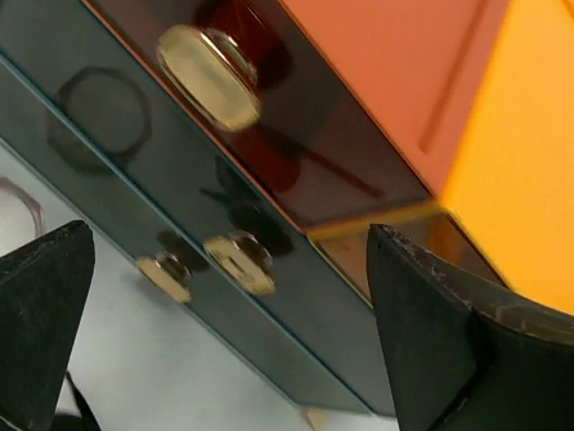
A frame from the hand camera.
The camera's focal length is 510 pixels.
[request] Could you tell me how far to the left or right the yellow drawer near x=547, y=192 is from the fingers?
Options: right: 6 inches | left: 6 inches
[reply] right: 6 inches
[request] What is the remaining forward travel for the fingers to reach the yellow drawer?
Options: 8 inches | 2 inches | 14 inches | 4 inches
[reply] 2 inches
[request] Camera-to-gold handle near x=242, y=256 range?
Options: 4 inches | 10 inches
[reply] 10 inches
